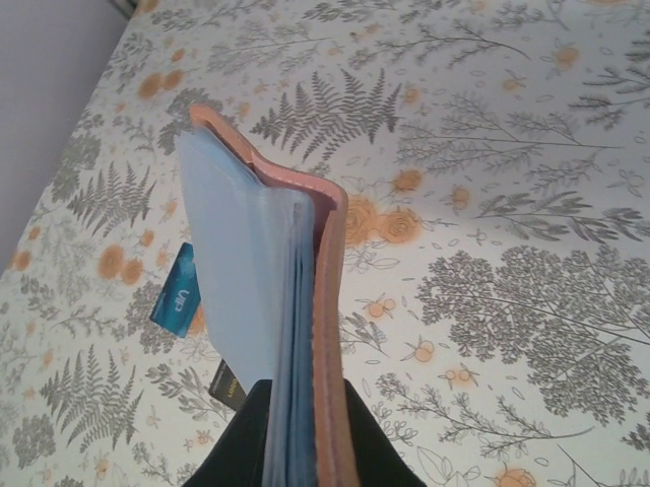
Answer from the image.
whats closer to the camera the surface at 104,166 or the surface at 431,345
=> the surface at 431,345
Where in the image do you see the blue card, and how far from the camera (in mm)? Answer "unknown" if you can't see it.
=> 177,289, 423 mm
